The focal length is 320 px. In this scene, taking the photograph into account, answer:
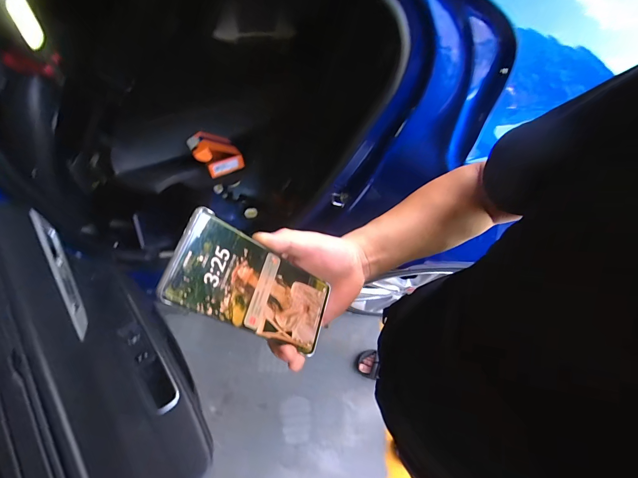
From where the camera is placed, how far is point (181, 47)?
4.010ft

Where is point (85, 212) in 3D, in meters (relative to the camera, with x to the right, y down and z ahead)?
(-0.907, -0.104, 1.254)

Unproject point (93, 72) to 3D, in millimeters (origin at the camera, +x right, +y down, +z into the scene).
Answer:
(-802, -590, 1148)

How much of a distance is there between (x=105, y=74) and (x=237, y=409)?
4.453ft

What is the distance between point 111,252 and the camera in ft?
3.88

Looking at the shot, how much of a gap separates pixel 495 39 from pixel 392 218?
1.258 ft

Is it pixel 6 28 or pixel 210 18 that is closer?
pixel 6 28

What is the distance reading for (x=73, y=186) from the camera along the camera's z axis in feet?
3.76

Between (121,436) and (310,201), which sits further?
(310,201)

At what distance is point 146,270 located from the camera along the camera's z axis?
1236 mm

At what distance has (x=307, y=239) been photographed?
31.9cm

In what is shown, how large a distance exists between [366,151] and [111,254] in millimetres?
982

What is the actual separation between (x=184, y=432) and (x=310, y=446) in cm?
74.8

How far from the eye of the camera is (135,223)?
133.2 centimetres

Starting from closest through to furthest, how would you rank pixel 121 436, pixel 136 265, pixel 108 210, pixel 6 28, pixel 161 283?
pixel 161 283
pixel 121 436
pixel 6 28
pixel 136 265
pixel 108 210

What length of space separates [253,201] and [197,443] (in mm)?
809

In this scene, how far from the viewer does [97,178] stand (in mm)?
1245

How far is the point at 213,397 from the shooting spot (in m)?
1.28

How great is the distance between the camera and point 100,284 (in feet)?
2.88

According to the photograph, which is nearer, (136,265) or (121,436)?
(121,436)

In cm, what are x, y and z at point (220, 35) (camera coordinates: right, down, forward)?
(-43.1, -88.7, 140.9)

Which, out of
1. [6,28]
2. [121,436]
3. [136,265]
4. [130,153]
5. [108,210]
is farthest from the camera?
[108,210]

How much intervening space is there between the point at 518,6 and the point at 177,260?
0.91 m
